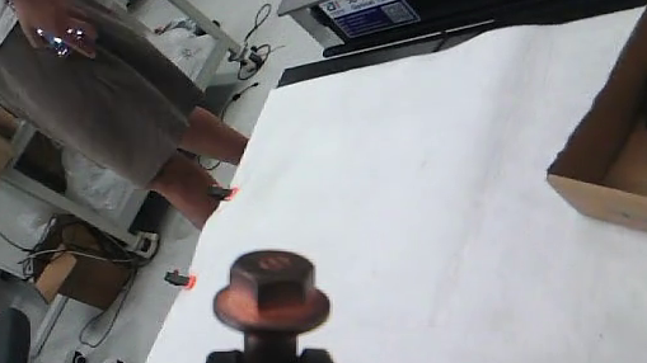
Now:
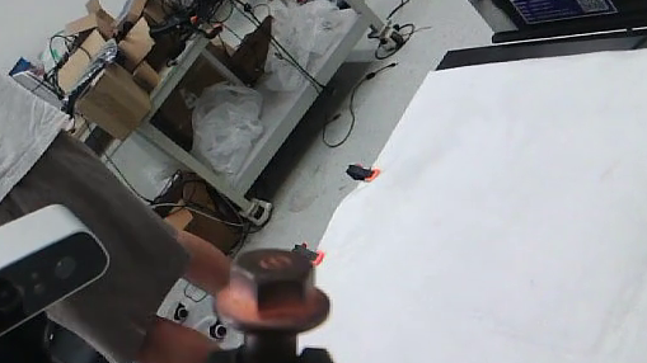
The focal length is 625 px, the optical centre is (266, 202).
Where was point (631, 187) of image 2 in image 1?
[443, 174]
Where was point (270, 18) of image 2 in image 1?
hidden
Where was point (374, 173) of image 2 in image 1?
[232, 191]
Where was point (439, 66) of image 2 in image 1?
[279, 84]
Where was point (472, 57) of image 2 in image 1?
[306, 73]
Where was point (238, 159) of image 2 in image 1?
[116, 194]
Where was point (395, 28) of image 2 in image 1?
[253, 49]
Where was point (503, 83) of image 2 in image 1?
[334, 93]
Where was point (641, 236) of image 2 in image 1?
[455, 217]
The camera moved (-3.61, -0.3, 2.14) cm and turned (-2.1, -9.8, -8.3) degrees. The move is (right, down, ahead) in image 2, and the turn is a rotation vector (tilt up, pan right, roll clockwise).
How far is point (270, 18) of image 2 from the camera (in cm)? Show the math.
Match in image 1: hidden, so can't triangulate
Depth ~ 286.5 cm
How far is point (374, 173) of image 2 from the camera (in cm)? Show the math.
Match in image 1: (232, 191)
Lens distortion: small
Without the rotation = (232, 191) rotated by (2.1, 9.8, 8.3) degrees = (343, 171)
Disparity in x = 343 - 374 = -31 px
Pixels from centre = 343 - 266 = 77 px
Depth = (focal length * move right - pixels from centre * move ahead) / disparity = (625 * (-3.61) - 77 * 2.14) / (-31) = (-2256.25 - 164.78) / (-31) = -2421.03 / (-31) = 78.1 cm
